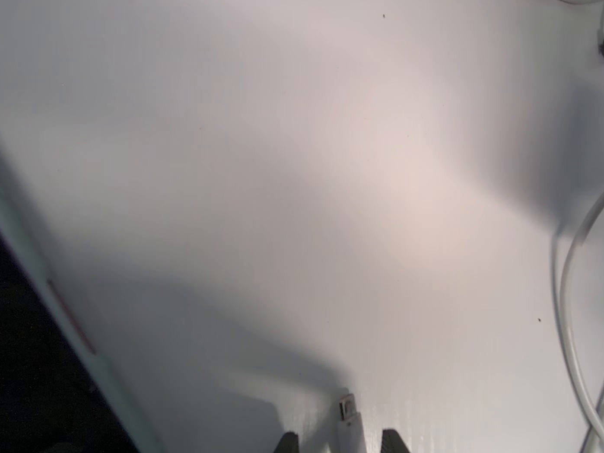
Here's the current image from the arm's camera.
Q: how much further does the gripper need to advance to be level with the metal-tipped plug at pixel (346, 408)
Give it in cm. Round it.
A: 1 cm
